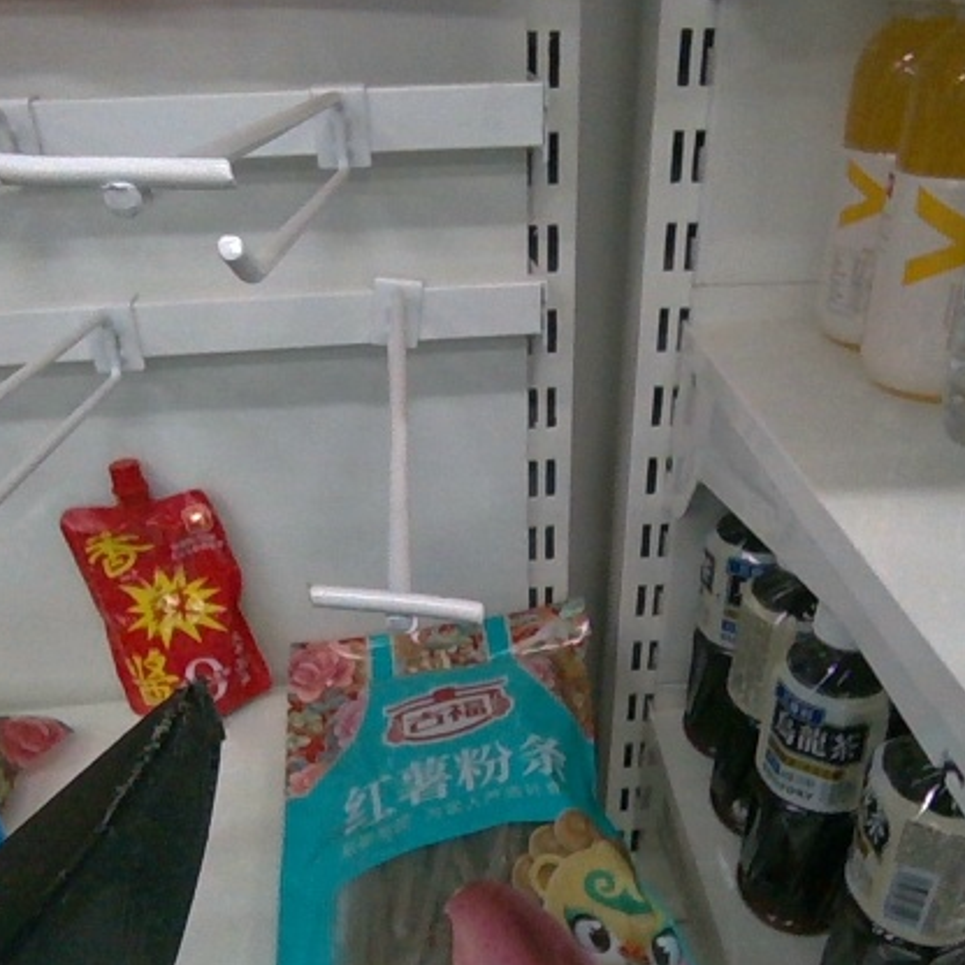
vertical aim offset for the snack bag at (448, 866), gripper frame:
30.2 cm down.
L/R of the snack bag at (448, 866) w.r.t. gripper:
Left.
the snack bag at (448, 866) distance from viewpoint:
44.7 cm.
